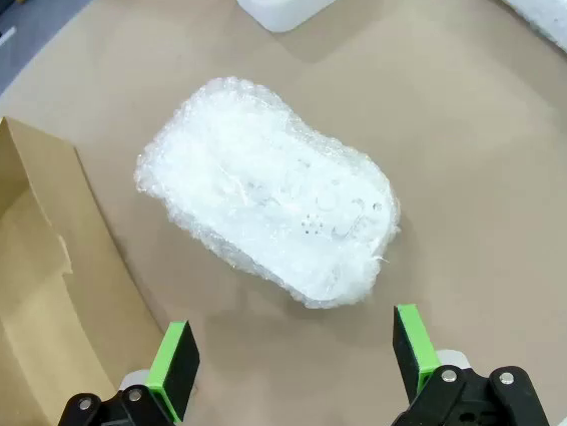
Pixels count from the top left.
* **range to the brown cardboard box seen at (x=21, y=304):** 0.28 m.
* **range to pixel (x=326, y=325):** 0.24 m.
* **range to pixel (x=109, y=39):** 0.30 m.
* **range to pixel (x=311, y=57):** 0.26 m.
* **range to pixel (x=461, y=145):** 0.24 m.
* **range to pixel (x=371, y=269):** 0.19 m.
